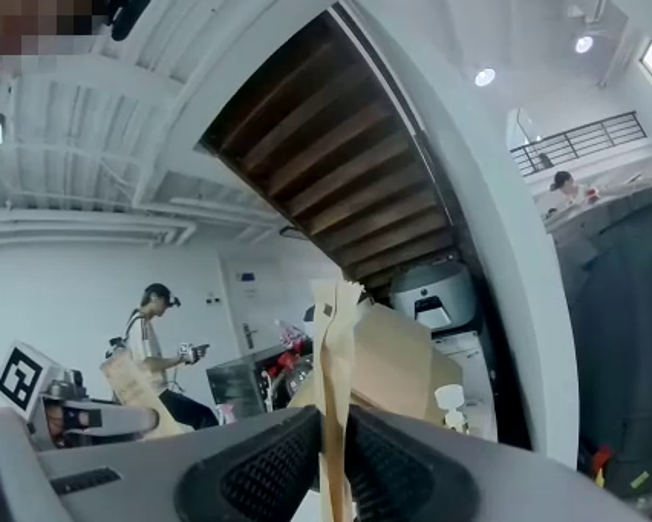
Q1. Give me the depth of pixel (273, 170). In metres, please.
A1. About 1.935 metres from the camera.

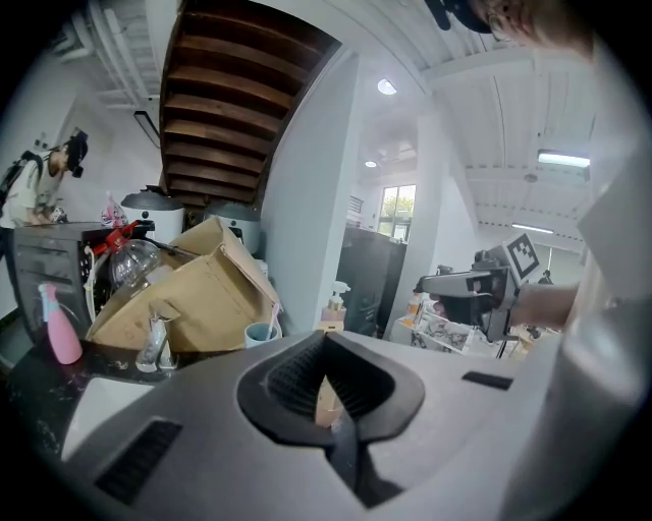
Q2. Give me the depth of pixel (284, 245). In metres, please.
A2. About 1.278 metres from the camera.

